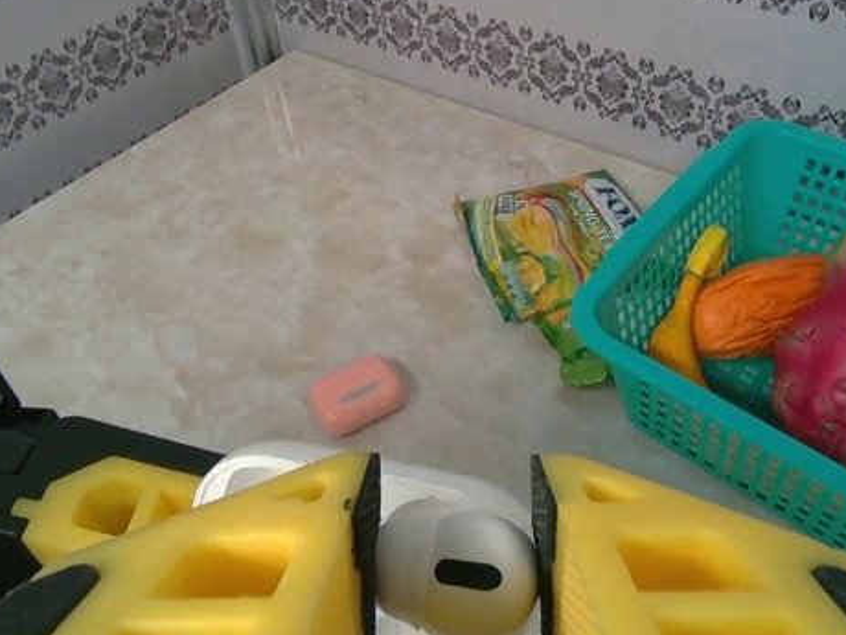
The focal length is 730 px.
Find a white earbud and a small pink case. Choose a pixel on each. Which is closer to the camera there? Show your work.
White earbud: at (457, 567), depth ≈ 8.1 cm
Small pink case: at (363, 392), depth ≈ 46.8 cm
Comparison: 8.1 < 46.8
Closer to the camera: white earbud
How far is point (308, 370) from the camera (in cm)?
51.0
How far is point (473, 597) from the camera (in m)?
0.08
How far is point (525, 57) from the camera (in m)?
0.69
